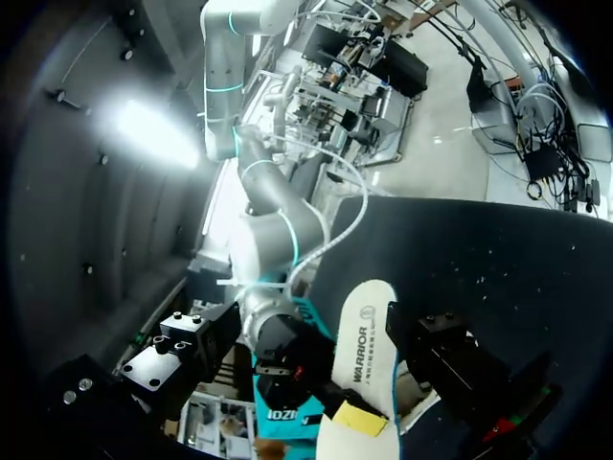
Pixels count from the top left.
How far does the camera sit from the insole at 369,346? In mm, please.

150

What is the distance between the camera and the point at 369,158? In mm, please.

2022

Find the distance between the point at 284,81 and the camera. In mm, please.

1374

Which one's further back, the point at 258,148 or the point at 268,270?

point at 258,148

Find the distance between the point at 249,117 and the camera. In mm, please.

4039

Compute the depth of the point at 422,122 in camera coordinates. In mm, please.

1372

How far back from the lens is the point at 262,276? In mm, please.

305

